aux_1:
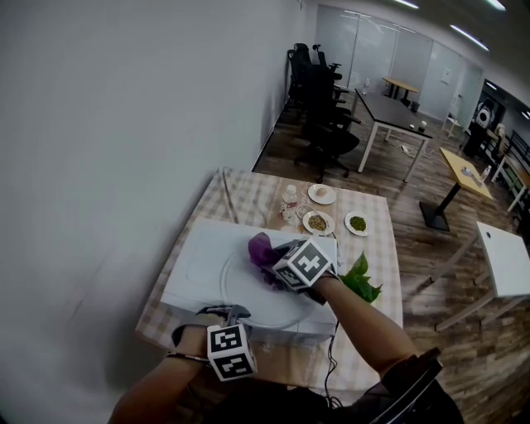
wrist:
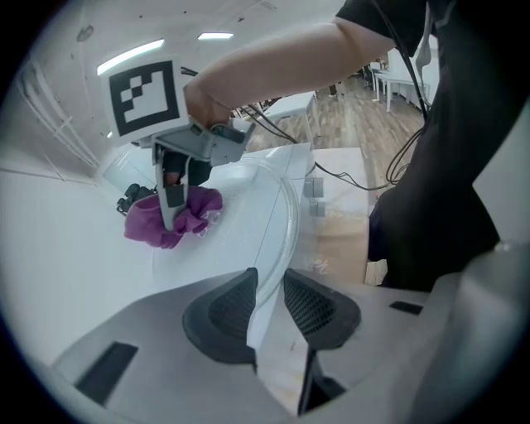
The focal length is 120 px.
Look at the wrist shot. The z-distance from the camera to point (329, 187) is 43.4 cm.
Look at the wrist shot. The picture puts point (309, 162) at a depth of 19.0 cm.
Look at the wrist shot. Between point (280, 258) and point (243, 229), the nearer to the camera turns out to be point (280, 258).
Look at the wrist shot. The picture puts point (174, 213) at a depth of 12.5 cm.
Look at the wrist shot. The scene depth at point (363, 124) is 189.8 cm.
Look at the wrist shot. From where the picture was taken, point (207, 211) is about 16.9 cm away.
